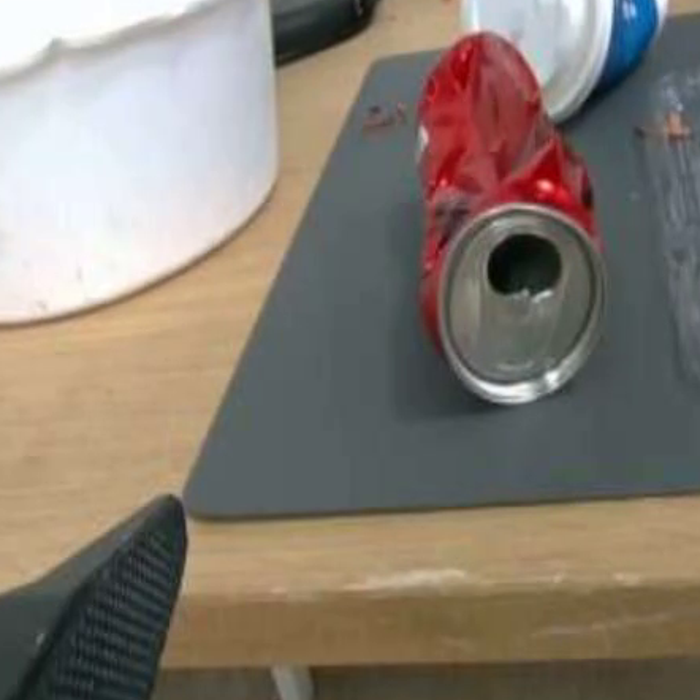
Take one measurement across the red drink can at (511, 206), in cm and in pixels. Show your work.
Real span ≈ 12.6 cm
Opposite edges: (510, 44), (513, 402)
Span in pixels = √((513 - 510)² + (402 - 44)²) = 358 px
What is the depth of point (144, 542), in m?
0.11
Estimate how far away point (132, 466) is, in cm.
28.0
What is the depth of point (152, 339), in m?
0.34
